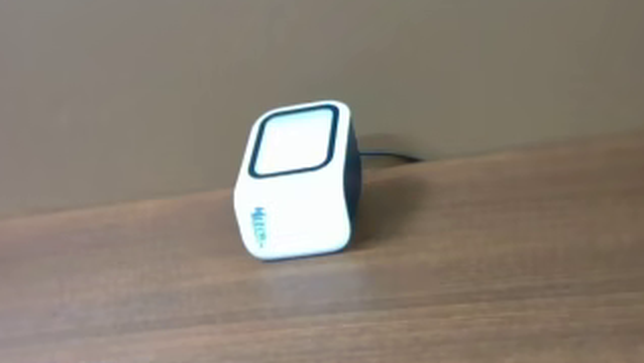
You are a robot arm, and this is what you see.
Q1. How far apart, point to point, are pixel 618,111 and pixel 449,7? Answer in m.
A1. approx. 0.185 m

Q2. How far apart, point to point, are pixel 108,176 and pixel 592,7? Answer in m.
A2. approx. 0.519 m

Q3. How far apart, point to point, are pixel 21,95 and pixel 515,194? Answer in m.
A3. approx. 0.504 m

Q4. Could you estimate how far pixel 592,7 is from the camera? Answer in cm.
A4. approx. 53.8 cm

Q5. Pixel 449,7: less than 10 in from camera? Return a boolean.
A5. false

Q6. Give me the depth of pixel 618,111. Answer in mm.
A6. approx. 573 mm

